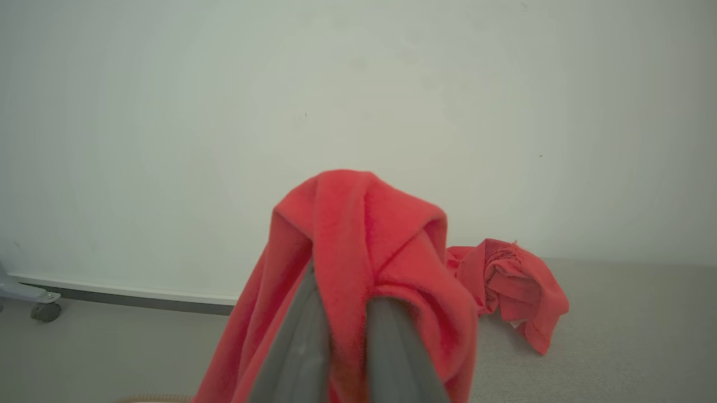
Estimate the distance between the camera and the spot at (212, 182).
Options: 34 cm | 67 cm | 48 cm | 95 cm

67 cm

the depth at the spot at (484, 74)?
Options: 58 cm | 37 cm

58 cm

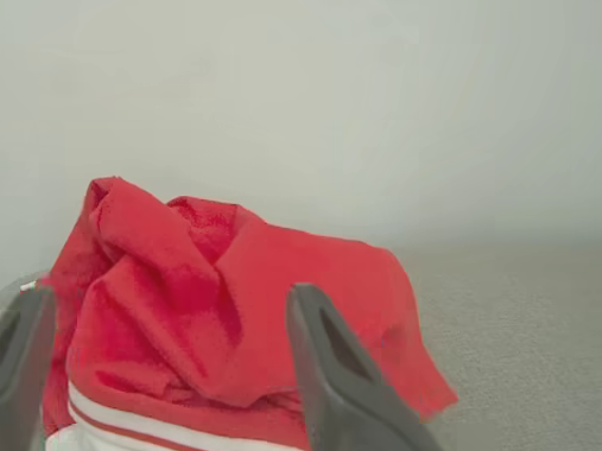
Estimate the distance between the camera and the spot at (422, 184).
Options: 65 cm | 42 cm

65 cm

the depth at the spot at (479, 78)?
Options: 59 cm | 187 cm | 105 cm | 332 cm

59 cm

